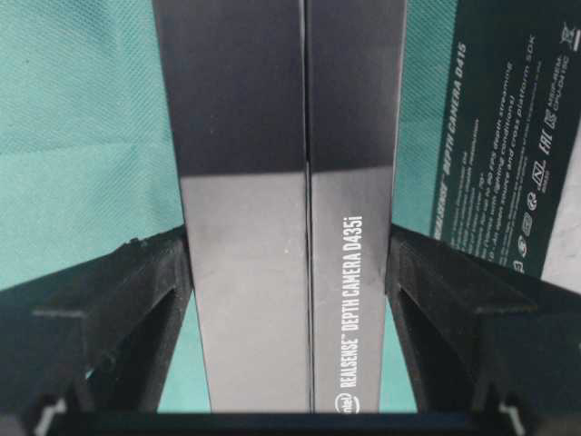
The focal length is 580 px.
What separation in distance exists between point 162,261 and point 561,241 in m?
0.11

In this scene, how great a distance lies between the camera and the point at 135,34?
0.20 m

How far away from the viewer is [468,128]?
0.21 metres

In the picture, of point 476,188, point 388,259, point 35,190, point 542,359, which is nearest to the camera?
point 542,359

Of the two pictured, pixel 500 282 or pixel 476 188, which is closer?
pixel 500 282

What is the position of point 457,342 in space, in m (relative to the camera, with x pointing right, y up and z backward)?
(0.035, -0.025, -0.114)

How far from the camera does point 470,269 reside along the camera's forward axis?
11.5 cm

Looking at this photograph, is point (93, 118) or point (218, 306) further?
point (93, 118)

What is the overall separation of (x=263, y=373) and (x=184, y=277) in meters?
0.04

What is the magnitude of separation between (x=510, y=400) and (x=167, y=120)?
165mm

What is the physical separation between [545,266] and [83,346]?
4.89 inches

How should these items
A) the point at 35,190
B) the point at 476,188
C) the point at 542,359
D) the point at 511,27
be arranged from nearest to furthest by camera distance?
the point at 542,359 → the point at 511,27 → the point at 476,188 → the point at 35,190

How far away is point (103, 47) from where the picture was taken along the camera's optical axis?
0.659 feet

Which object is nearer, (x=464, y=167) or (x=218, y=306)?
(x=218, y=306)

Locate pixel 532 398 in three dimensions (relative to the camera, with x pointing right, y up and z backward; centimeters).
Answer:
(3.7, -2.7, -8.5)

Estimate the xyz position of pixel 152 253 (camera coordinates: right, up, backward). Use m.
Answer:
(-0.030, -0.009, -0.133)

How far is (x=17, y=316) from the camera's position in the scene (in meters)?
0.10

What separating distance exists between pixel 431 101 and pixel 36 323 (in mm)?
178

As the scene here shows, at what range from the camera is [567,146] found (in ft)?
0.48

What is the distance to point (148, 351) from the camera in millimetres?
135

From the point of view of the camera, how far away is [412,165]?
0.24m

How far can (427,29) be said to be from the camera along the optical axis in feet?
0.70

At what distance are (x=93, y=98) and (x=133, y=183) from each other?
0.04m
